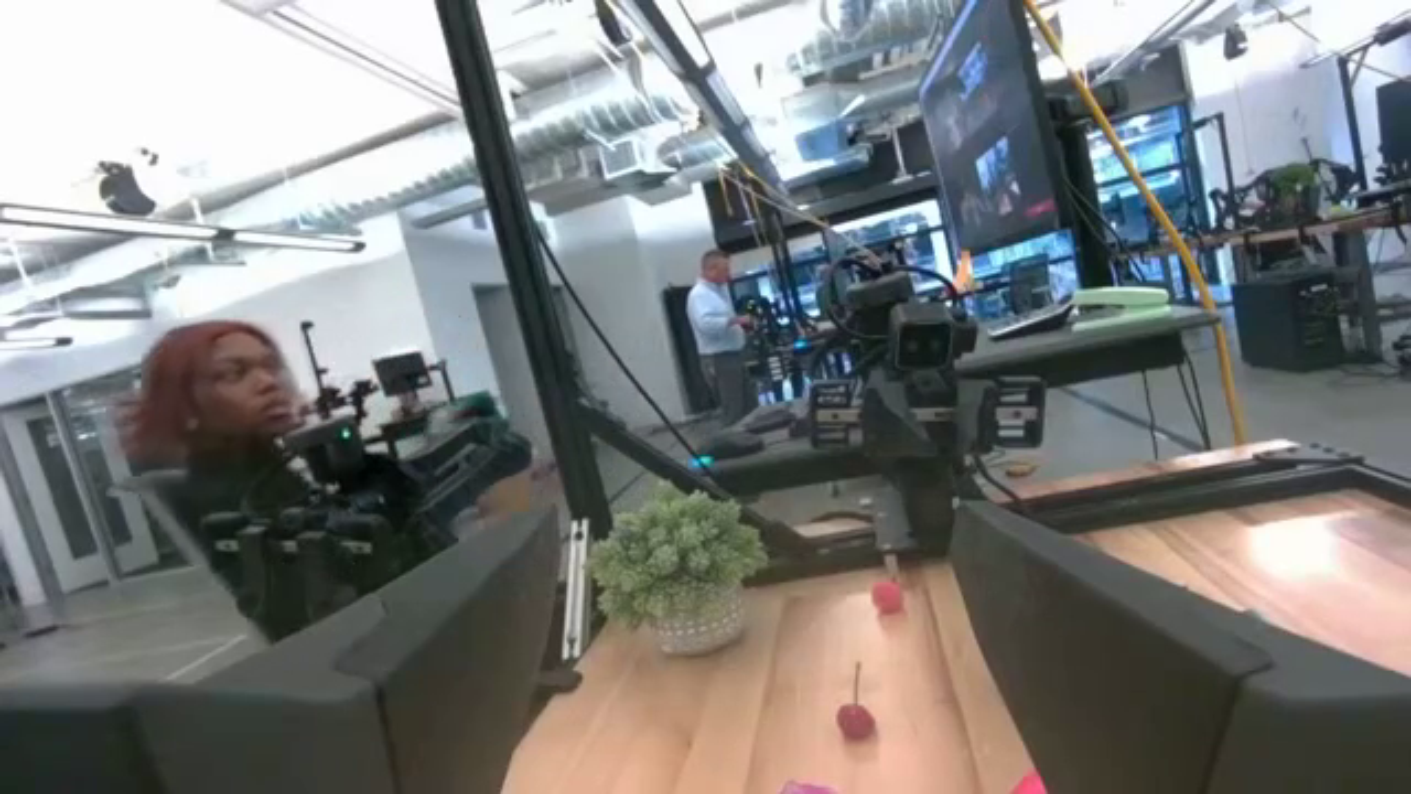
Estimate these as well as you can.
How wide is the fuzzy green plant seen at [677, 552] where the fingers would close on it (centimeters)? ~10.3 cm
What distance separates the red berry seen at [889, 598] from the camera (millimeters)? ~636 mm
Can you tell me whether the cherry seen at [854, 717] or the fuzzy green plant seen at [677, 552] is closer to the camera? the cherry
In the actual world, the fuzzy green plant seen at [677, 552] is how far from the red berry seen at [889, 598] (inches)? ~7.8 in
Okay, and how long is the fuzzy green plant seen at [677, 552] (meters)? ~0.147 m
